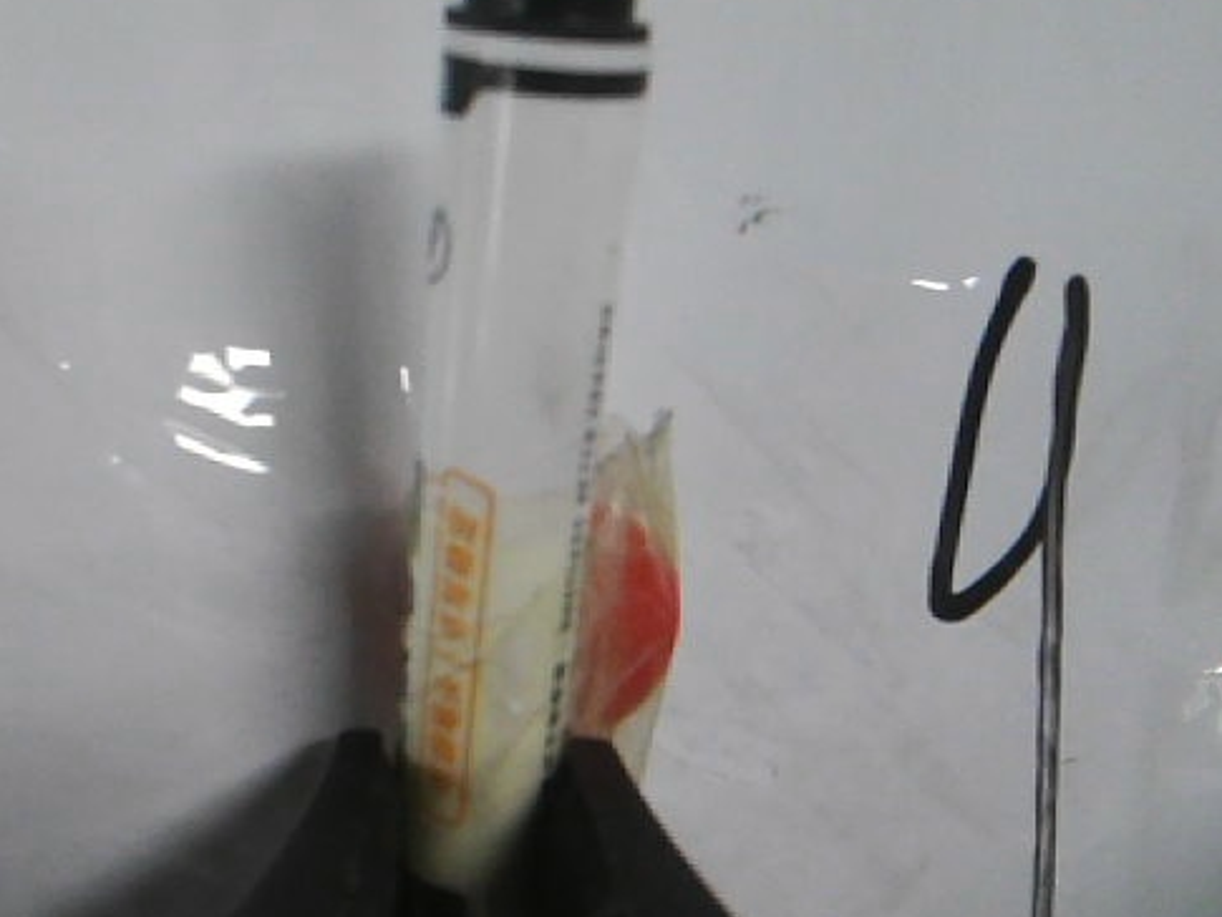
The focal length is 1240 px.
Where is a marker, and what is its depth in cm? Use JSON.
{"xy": [545, 59], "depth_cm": 8.1}
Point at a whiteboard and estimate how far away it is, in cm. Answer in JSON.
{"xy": [49, 210], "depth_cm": 10.9}
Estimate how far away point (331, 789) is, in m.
0.10
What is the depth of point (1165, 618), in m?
0.17
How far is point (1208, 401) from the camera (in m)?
0.16
